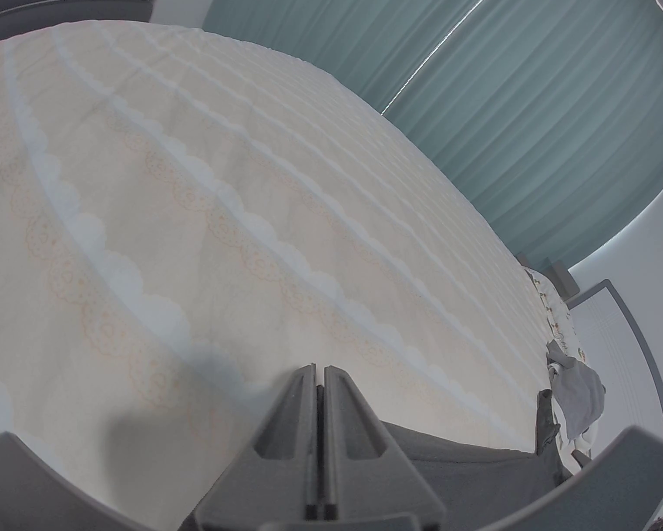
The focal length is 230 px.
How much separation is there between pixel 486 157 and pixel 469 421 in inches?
58.12

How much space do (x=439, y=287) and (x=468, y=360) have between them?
0.277 feet

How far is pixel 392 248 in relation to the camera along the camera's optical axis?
225 mm

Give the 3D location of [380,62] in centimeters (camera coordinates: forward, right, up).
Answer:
(101.1, 30.4, 117.1)

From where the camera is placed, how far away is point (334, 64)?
1094 millimetres

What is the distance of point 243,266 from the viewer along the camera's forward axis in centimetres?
11.6

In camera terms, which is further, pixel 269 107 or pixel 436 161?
pixel 436 161

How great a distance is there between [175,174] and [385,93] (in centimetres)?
144.4

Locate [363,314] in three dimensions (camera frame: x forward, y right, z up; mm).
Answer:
(151, 22, -33)

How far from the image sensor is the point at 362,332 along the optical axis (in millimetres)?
142

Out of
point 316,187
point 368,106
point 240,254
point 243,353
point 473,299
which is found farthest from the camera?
point 368,106

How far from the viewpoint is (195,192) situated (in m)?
0.12

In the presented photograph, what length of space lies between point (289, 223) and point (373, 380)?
11.6 centimetres

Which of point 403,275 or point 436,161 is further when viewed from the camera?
point 436,161

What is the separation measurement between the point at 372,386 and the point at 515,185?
1620mm

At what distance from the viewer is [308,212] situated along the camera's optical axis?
6.90 inches

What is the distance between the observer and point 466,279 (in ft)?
1.04

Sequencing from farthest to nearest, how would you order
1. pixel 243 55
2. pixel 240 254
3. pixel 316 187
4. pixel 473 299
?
pixel 243 55 > pixel 473 299 > pixel 316 187 > pixel 240 254

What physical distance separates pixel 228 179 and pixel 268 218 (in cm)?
4.1

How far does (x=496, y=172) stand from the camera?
1.14 metres

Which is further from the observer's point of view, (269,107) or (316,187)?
(269,107)

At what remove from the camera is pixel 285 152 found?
0.21 metres

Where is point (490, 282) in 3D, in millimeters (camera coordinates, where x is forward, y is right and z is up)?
(408, 323, -38)
